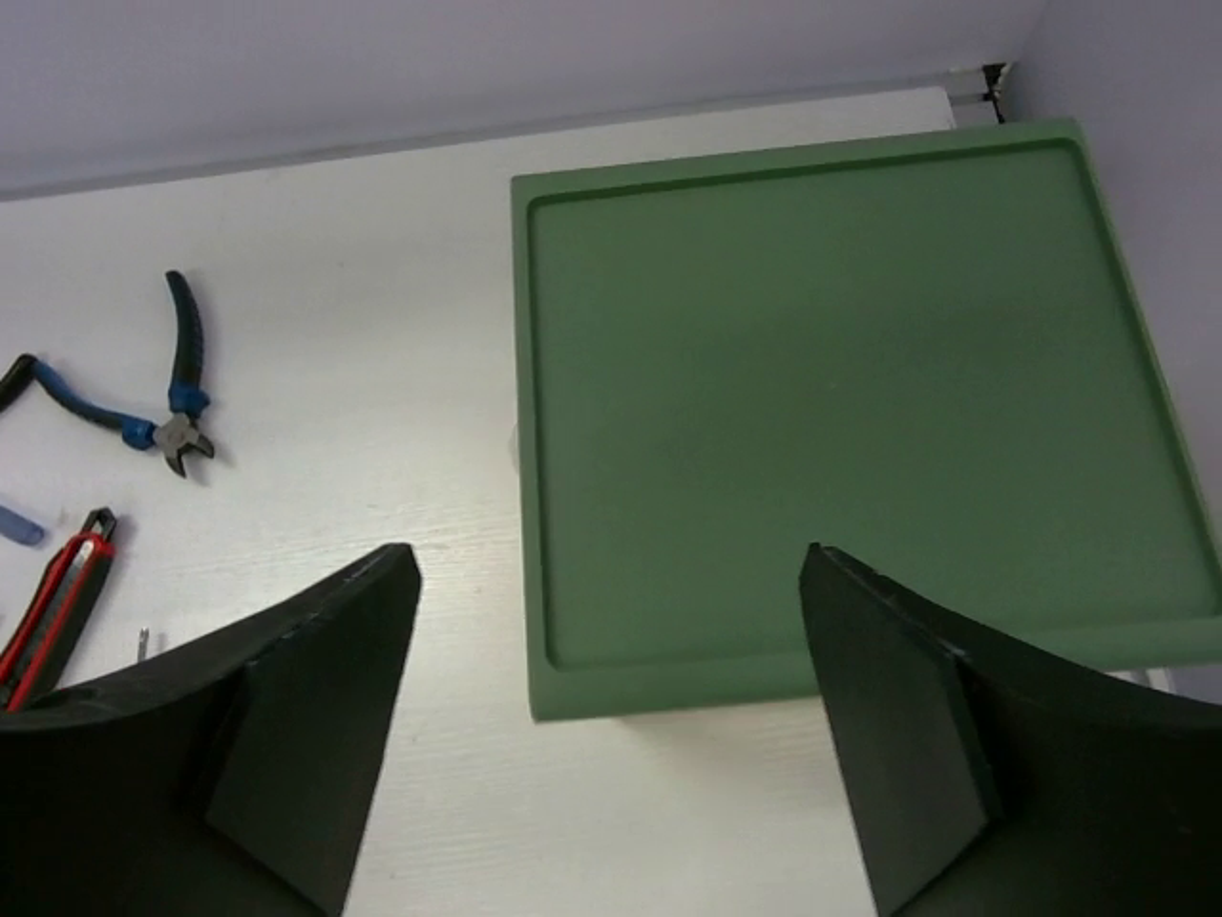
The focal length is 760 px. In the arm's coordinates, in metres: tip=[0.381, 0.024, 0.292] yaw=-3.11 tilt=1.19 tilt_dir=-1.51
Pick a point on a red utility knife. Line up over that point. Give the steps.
Red utility knife: pixel (35, 658)
Spot straight below the gripper: (626, 610)
Error right in the image: about -0.355 m
Error up in the image: about 0.000 m
Image right, in the arm's axes = (cos(yaw), sin(yaw)) = (cos(-3.11), sin(-3.11)) = (-1.000, -0.032)
Image up, in the arm's axes = (-sin(yaw), cos(yaw)) = (0.032, -1.000)
Move = error right * image right + error up * image up = -0.355 * (-1.000, -0.032) + 0.000 * (0.032, -1.000) = (0.355, 0.011) m
Goal = tip + move = (0.381, 0.024) + (0.355, 0.011) = (0.736, 0.035) m
Distance to move = sqrt(0.355^2 + 0.011^2) = 0.355 m
Lined up before the move (within 0.02 m)? 0.355 >= 0.02, so no
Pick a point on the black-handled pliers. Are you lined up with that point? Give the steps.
Black-handled pliers: pixel (180, 438)
Spot straight below the gripper: (626, 610)
Error right in the image: about -0.291 m
Error up in the image: about 0.134 m
Image right, in the arm's axes = (cos(yaw), sin(yaw)) = (cos(-3.11), sin(-3.11)) = (-1.000, -0.032)
Image up, in the arm's axes = (-sin(yaw), cos(yaw)) = (0.032, -1.000)
Move = error right * image right + error up * image up = -0.291 * (-1.000, -0.032) + 0.134 * (0.032, -1.000) = (0.295, -0.125) m
Goal = tip + move = (0.381, 0.024) + (0.295, -0.125) = (0.676, -0.101) m
Distance to move = sqrt(0.295^2 + (-0.125)^2) = 0.320 m
Lined up (within 0.02 m)? 0.320 >= 0.02, so no
